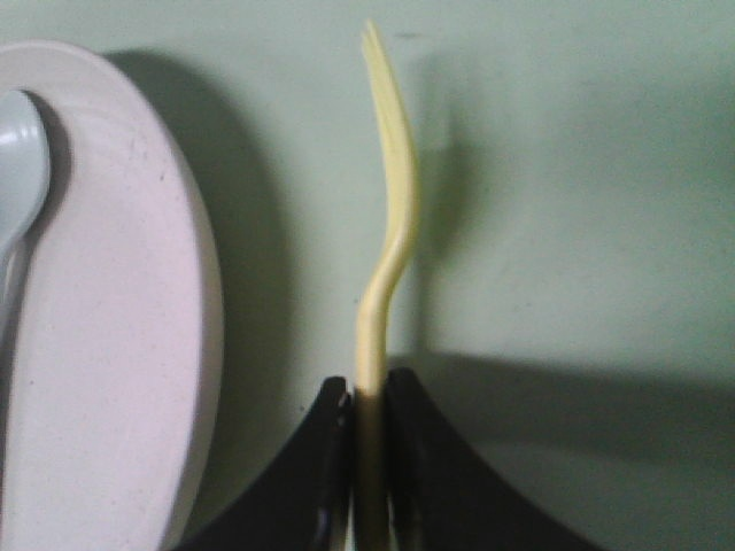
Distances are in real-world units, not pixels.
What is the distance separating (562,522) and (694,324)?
0.049 meters

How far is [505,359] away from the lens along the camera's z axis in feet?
0.359

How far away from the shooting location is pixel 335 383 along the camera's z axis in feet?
0.338

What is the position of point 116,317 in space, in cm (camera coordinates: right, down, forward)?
(-7.3, 1.5, 16.2)

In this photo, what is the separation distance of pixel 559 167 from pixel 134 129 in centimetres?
12.3

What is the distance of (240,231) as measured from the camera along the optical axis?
0.483 ft

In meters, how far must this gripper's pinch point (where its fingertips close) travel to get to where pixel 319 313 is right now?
0.028

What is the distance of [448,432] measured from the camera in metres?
0.084

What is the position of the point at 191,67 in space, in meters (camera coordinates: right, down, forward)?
(-0.053, -0.058, 0.168)

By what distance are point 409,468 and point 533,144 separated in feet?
0.227

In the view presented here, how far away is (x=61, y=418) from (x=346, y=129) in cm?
11.7

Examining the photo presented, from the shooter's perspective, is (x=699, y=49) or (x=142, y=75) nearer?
(x=699, y=49)

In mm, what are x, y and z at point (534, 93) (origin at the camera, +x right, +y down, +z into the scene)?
(34, -35, 117)

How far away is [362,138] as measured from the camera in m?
0.135

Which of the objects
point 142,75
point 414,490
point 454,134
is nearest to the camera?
point 414,490

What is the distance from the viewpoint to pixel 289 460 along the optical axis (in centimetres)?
7.9

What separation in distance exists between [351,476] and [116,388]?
0.294 ft

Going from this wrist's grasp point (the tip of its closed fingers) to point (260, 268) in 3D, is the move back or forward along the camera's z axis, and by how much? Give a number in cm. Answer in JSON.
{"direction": "forward", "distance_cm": 2.5}

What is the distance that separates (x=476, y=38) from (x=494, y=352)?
2.73 inches

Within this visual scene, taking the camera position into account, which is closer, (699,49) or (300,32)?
(699,49)

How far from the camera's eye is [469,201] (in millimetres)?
119

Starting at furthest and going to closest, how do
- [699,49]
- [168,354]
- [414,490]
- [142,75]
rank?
[142,75], [168,354], [699,49], [414,490]

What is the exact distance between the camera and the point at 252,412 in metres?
0.135

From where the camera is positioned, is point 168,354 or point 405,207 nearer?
point 405,207

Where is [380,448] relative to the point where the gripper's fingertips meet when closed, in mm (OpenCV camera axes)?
(1, 1, -19)

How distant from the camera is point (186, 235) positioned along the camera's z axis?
0.470 feet

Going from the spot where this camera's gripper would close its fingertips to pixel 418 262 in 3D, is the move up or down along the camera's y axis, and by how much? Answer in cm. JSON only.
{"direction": "up", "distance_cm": 3.2}
